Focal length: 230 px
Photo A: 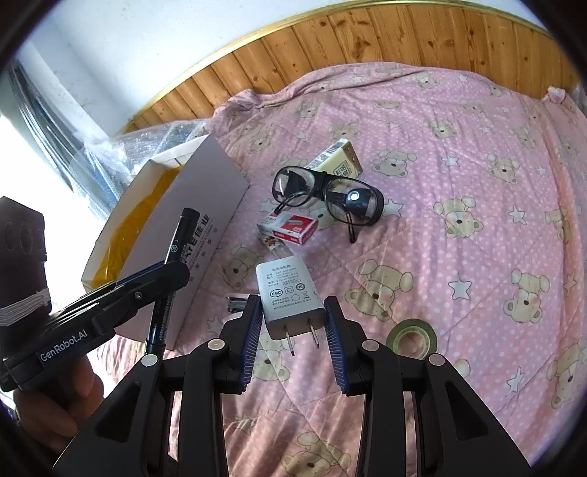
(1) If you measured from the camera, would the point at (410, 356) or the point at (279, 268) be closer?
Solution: The point at (279, 268).
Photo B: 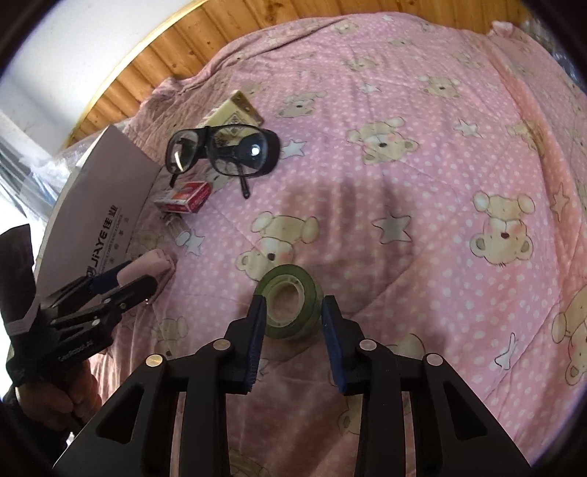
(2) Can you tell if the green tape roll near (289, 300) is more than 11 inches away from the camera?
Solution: no
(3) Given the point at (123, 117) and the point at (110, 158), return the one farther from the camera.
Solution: That's the point at (123, 117).
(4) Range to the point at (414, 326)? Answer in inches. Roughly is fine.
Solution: Somewhere near 4 inches.
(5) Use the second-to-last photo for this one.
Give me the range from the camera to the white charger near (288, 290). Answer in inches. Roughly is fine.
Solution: Maybe 5 inches.
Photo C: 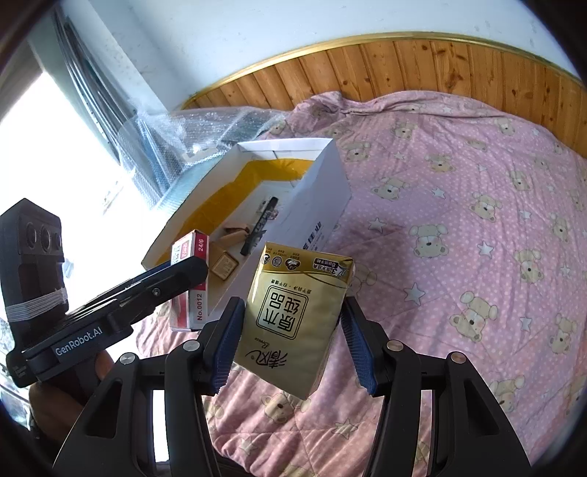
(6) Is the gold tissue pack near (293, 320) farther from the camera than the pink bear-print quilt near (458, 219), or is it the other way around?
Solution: The pink bear-print quilt sits farther back.
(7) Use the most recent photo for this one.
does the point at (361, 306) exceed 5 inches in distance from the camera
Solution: yes
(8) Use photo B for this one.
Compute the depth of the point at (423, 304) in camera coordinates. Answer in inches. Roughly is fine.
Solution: I'd say 4 inches.
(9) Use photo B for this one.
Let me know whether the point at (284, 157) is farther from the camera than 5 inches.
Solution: yes
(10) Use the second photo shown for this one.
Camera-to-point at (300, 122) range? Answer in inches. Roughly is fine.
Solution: The camera is 9 inches from the point at (300, 122).
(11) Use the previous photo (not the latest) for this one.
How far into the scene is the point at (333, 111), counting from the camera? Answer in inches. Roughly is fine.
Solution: I'd estimate 8 inches.
